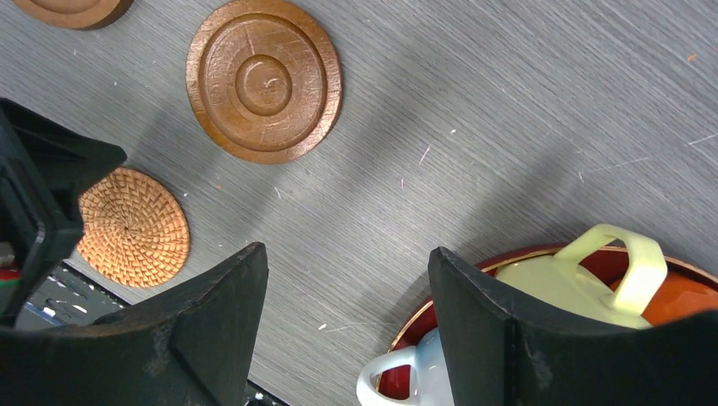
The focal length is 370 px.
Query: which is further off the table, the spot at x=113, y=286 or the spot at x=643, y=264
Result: spot at x=643, y=264
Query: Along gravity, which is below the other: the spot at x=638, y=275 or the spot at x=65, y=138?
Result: spot at x=65, y=138
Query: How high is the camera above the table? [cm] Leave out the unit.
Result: 26.4
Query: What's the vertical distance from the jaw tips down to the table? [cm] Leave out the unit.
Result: 13.0
